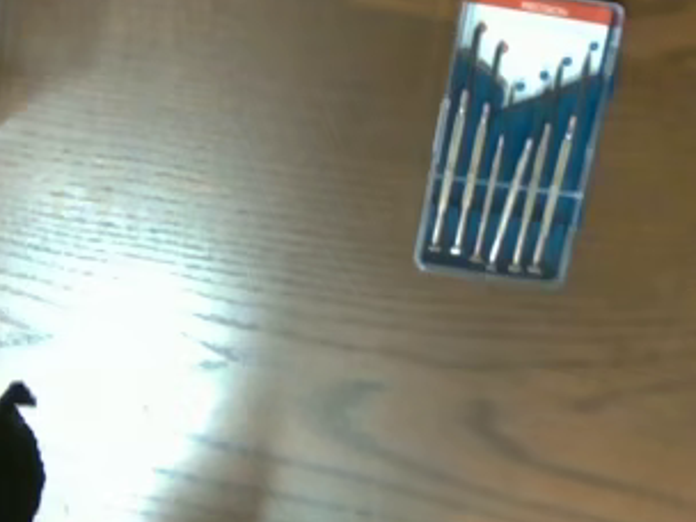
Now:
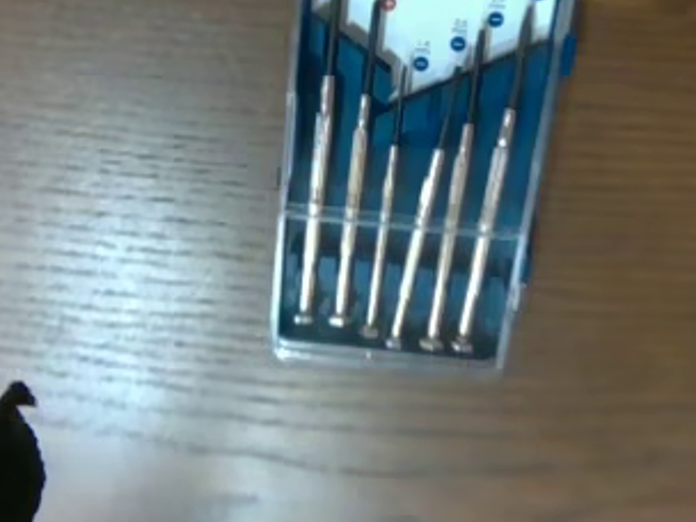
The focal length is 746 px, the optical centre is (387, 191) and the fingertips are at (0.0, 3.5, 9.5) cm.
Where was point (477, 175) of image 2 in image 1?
[551, 156]
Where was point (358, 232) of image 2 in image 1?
[475, 190]
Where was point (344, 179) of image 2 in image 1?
[469, 155]
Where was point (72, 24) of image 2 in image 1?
[304, 51]
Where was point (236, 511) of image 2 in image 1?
[367, 395]
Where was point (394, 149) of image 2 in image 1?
[502, 137]
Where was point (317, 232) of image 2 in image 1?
[449, 190]
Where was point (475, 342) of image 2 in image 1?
[543, 267]
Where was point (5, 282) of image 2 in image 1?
[229, 222]
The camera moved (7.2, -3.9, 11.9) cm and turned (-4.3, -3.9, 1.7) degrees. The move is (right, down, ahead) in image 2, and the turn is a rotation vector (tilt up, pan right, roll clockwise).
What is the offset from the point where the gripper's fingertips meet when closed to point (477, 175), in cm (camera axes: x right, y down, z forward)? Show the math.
Same point in image 1: (551, 156)
Lens distortion: small
With the camera's turn undone = (551, 156) rotated by (4.3, 3.9, -1.7) degrees = (604, 93)
Disparity in x = 604 - 477 = 127 px
Pixels from centre = 604 - 387 = 217 px
Depth = (focal length * move right - pixels from centre * move ahead) / disparity = (746 * 7.2 - 217 * 11.9) / 127 = (5371.2 - 2582.3) / 127 = 2788.9 / 127 = 22.0 cm
Right of the camera = (x - centre x) * depth / focal length = (477 - 387) * 22.0 / 746 = 2.7 cm
Down from the camera = (y - centre y) * depth / focal length = (175 - 191) * 22.0 / 746 = -0.5 cm
From the fingertips = (right, down, depth) - fingertips = (2.7, -0.5, 22.0) - (0.0, 3.5, 9.5) = (2.7, -4.0, 12.5) cm
Is that point where the fingertips would close? no
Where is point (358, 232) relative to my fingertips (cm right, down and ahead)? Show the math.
Same point in image 1: (475, 190)
Lens distortion: small
With the camera's turn undone = (475, 190) rotated by (4.3, 3.9, -1.7) degrees = (526, 130)
Disparity in x = 526 - 358 = 168 px
Pixels from centre = 526 - 387 = 139 px
Depth = (focal length * move right - pixels from centre * move ahead) / disparity = (746 * 7.2 - 139 * 11.9) / 168 = (5371.2 - 1654.1) / 168 = 3717.1 / 168 = 22.1 cm
Right of the camera = (x - centre x) * depth / focal length = (358 - 387) * 22.1 / 746 = -0.9 cm
Down from the camera = (y - centre y) * depth / focal length = (232 - 191) * 22.1 / 746 = 1.2 cm
From the fingertips = (right, down, depth) - fingertips = (-0.9, 1.2, 22.1) - (0.0, 3.5, 9.5) = (-0.9, -2.3, 12.6) cm
Is that point where the fingertips would close? no
